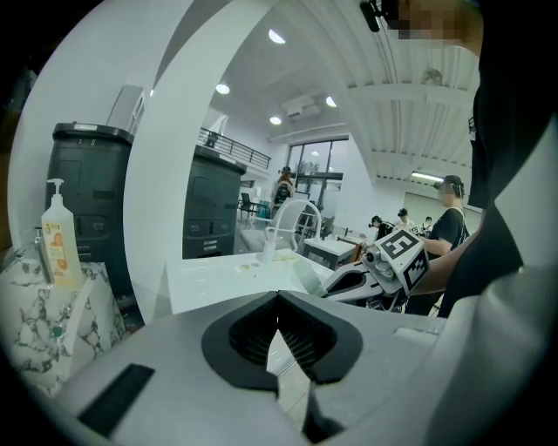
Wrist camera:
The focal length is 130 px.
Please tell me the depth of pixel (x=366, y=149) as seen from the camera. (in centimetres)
240 centimetres.
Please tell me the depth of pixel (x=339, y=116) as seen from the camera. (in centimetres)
386 centimetres.
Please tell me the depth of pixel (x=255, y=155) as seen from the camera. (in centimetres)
653 centimetres.
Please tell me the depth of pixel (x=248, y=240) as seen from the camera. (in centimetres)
113 centimetres.
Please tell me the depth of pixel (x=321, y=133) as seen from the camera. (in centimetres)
510 centimetres.
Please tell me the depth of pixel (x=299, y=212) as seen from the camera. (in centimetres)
123 centimetres.
